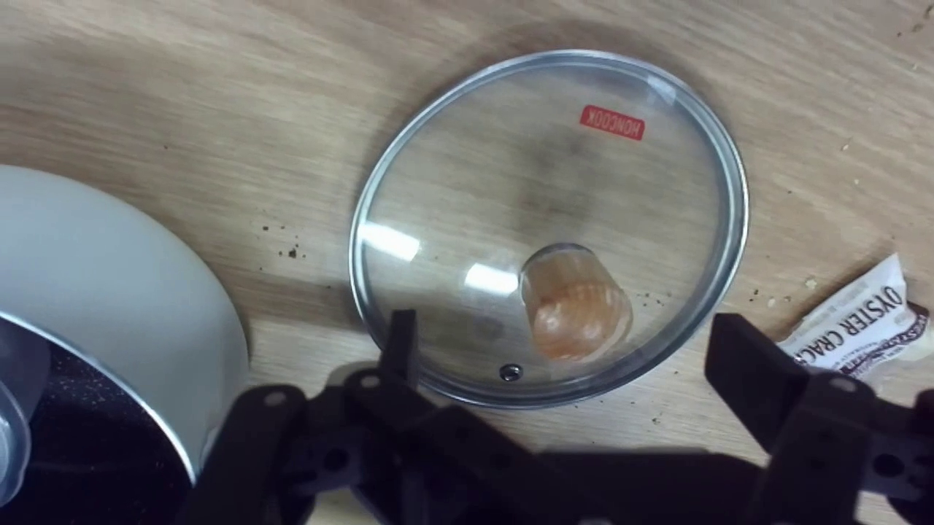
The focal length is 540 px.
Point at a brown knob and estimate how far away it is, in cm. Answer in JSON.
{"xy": [579, 308], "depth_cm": 18.7}
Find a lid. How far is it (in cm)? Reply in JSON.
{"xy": [549, 228], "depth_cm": 23.3}
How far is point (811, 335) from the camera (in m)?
0.27
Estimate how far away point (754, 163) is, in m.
0.23
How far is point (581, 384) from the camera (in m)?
0.28
